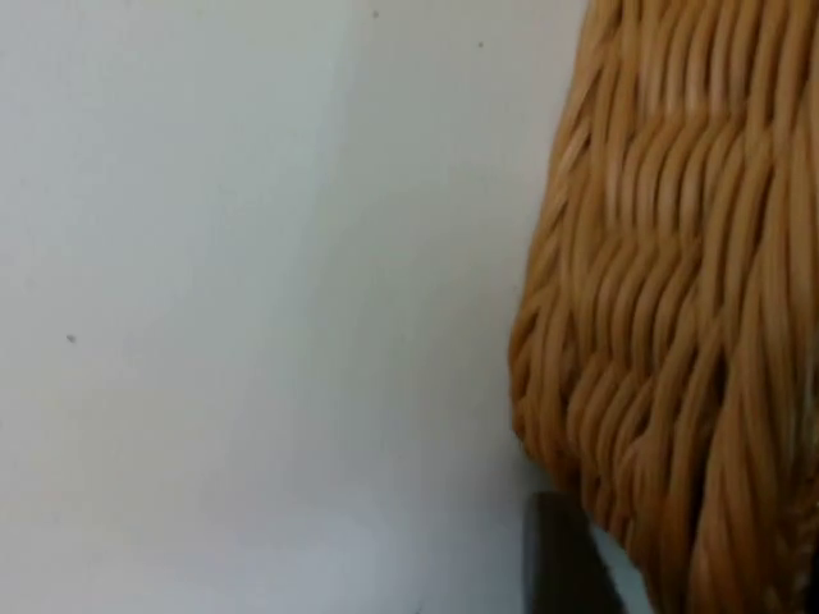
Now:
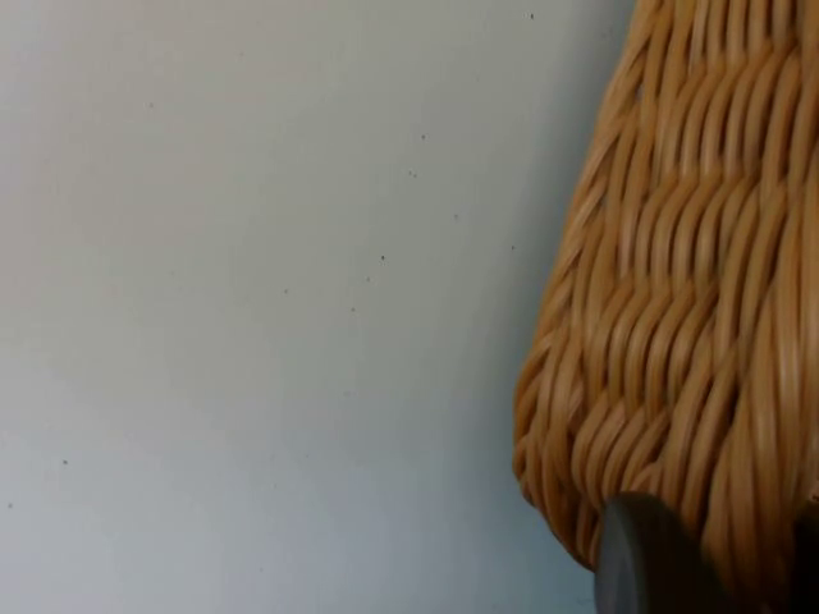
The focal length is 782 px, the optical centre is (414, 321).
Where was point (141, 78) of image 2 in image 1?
out of view
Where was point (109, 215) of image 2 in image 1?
out of view
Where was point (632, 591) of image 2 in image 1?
on the gripper
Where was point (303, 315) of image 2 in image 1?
[422, 63]
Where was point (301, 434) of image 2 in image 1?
[440, 256]
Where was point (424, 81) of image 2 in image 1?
out of view
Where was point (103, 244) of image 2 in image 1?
out of view
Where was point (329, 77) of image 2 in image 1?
out of view
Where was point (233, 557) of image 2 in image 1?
[369, 443]
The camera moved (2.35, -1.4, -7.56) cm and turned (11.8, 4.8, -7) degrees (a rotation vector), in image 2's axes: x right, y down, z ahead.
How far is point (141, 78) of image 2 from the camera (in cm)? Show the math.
In image 1: out of view, so can't triangulate
Depth by eye ≈ 17.9 cm
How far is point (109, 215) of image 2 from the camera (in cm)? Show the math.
In image 1: out of view, so can't triangulate
Depth by eye ≈ 17.7 cm
